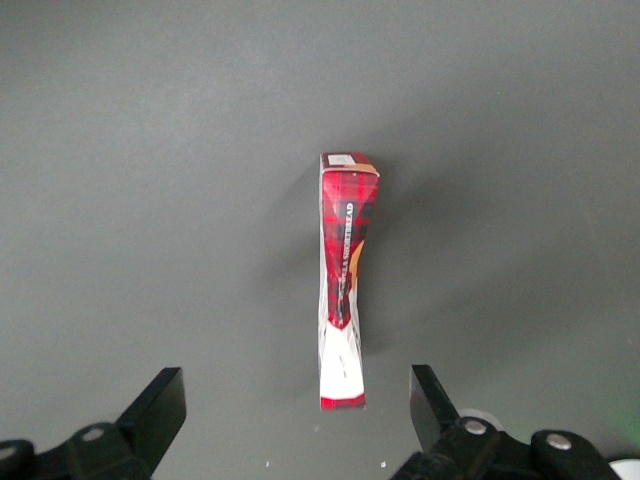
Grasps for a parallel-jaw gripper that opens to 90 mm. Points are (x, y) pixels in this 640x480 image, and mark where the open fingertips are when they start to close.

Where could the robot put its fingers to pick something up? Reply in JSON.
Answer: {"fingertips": [[312, 293], [360, 292]]}

